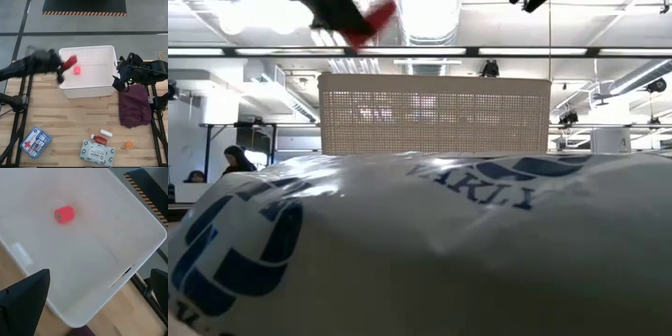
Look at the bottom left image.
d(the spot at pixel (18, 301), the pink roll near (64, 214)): 45.2 centimeters
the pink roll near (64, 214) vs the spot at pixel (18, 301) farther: the pink roll near (64, 214)
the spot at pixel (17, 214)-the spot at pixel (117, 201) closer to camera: the spot at pixel (117, 201)
